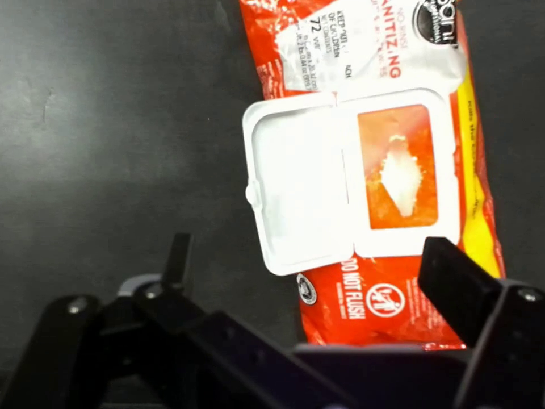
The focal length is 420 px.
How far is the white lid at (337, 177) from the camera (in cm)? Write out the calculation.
Real span ~ 12.8 cm
Edge pixels: (246, 191), (453, 161)
Span in pixels = sqrt((453 - 246)**2 + (191 - 161)**2) = 209 px
Depth = focal length * real span / span in pixels = 420 * 12.8 / 209 = 25.7 cm
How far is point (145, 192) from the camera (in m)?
0.318
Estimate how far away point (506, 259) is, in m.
0.340
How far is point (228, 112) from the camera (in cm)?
30.6
